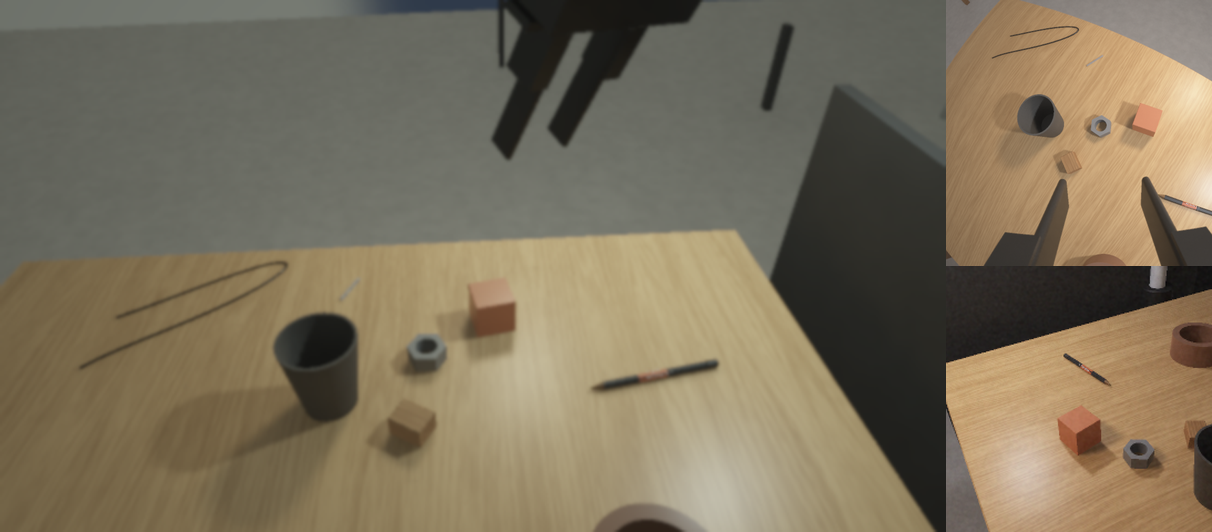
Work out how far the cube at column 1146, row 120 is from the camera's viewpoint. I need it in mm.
The depth is 384 mm.
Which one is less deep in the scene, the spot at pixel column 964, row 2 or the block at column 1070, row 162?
The block at column 1070, row 162 is closer.
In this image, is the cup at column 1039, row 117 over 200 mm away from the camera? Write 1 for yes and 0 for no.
1
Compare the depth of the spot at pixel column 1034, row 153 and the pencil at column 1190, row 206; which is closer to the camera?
The pencil at column 1190, row 206.
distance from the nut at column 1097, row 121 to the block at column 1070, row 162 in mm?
Around 102 mm.
